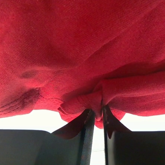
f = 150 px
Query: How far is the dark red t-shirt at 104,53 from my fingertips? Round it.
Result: About 0.07 meters
